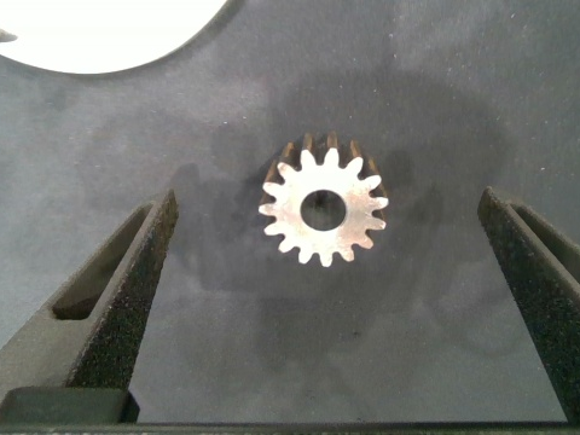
Need the closer of pixel (40, 39) and pixel (82, 146) to the camera.
a) pixel (82, 146) b) pixel (40, 39)
Answer:
b) pixel (40, 39)
Estimate the distance between the camera and pixel (323, 241).
a) 13.3 centimetres b) 3.8 centimetres c) 7.1 centimetres d) 25.0 centimetres
Answer:
a) 13.3 centimetres
how much further is pixel (371, 386) than pixel (91, 35) from the cam
a) 11.0 centimetres b) 6.9 centimetres
Answer:
b) 6.9 centimetres
Estimate how far from the lens pixel (255, 92) is.
a) 24.2 centimetres b) 42.6 centimetres c) 7.9 centimetres d) 13.8 centimetres
Answer:
d) 13.8 centimetres
I'd like the distance from the camera to pixel (99, 156).
a) 9.1 centimetres b) 15.3 centimetres
Answer:
b) 15.3 centimetres
dist pixel (323, 241) to pixel (40, 39)?
a) 11.3 centimetres b) 6.1 centimetres
Answer:
a) 11.3 centimetres
Please determine how far apart pixel (91, 35) and pixel (255, 92) are.
a) 5.5 centimetres b) 3.5 centimetres c) 2.2 centimetres d) 1.4 centimetres
Answer:
a) 5.5 centimetres
